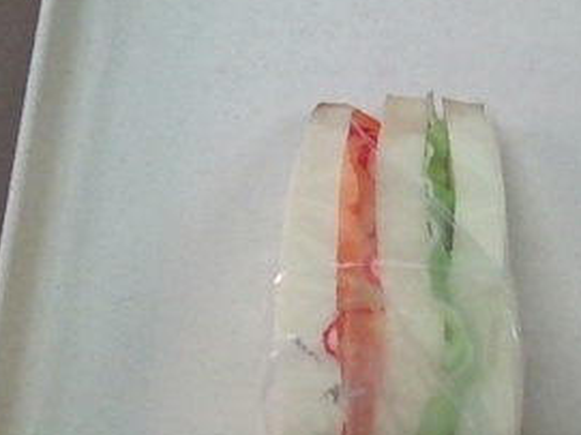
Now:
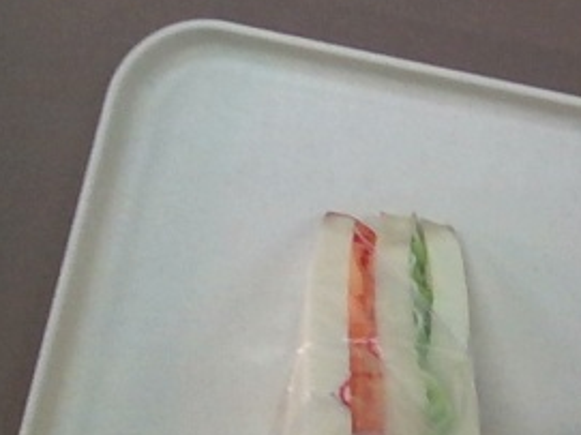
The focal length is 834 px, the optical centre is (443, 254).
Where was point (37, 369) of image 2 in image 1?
out of view
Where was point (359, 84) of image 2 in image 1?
out of view
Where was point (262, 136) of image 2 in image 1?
[244, 22]
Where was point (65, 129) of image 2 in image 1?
[1, 35]
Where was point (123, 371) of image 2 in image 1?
[95, 329]
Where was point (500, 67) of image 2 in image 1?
out of view
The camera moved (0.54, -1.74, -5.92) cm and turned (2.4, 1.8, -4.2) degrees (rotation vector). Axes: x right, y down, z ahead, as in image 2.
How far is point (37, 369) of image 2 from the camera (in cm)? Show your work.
Same point in image 1: out of view, so can't triangulate
Estimated depth ≈ 27.2 cm
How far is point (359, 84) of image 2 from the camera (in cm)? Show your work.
Same point in image 1: out of view, so can't triangulate
Estimated depth ≈ 28.9 cm
